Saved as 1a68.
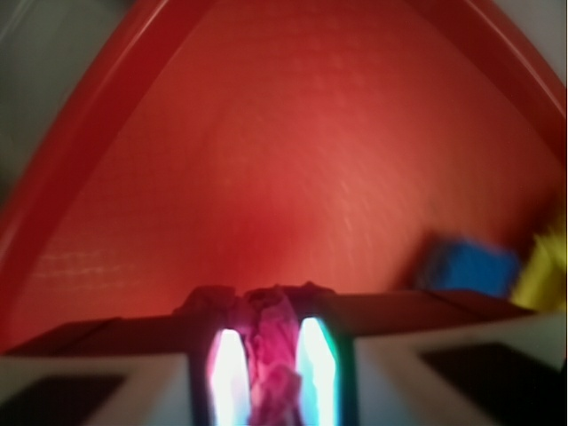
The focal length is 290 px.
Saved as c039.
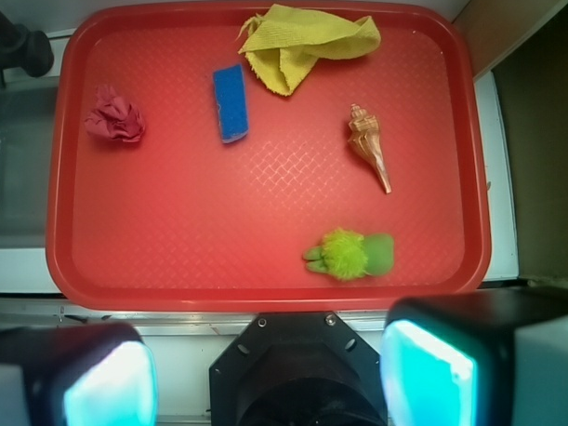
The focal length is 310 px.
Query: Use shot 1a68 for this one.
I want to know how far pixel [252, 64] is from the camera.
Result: Around 4.8in.
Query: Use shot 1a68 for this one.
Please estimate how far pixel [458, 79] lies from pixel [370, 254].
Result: Somewhere around 3.4in.
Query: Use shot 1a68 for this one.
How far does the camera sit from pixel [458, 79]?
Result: About 4.7in from the camera.
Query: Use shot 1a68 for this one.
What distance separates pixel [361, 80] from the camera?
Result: 4.8in.
